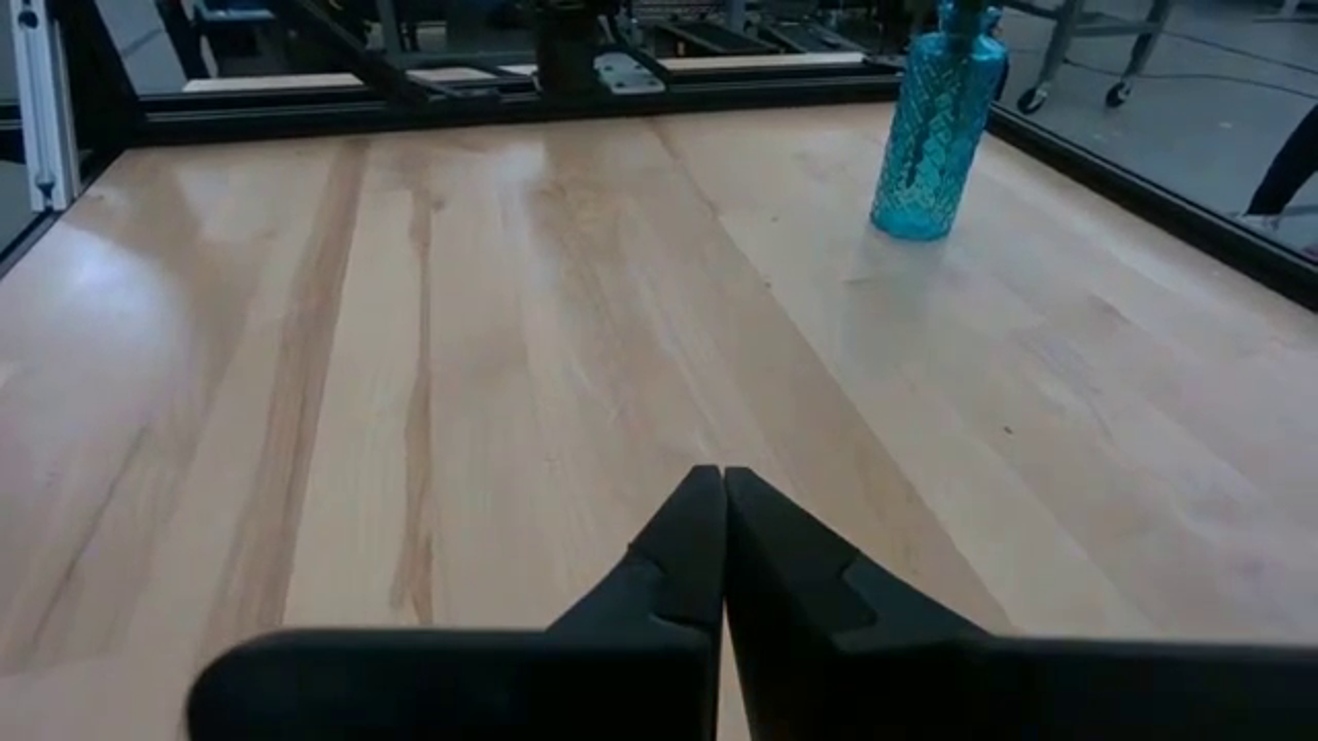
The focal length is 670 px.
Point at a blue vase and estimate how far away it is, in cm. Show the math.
Pixel: (958, 54)
Edges: (897, 110), (981, 131)
Size in pixels = √((981 - 897)² + (131 - 110)²) = 87 px
Real size ≈ 5.2 cm
Distance from the camera = focal length × real size / size in pixels = 670 × 5.2 / 87 = 40.0 cm
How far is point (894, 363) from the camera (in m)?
0.333
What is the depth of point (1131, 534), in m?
0.254
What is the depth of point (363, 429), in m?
0.285
